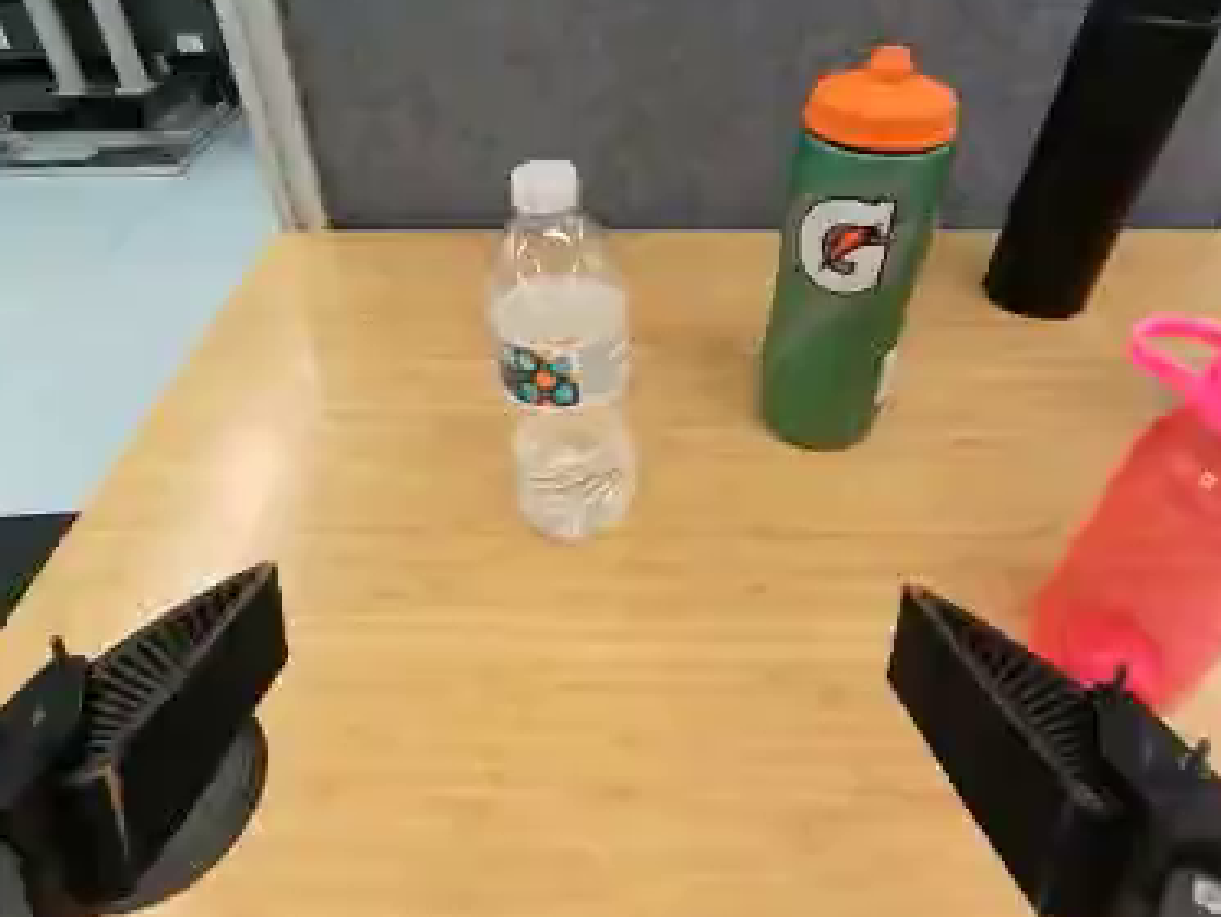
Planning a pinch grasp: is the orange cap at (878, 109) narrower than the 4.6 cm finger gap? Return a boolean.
false

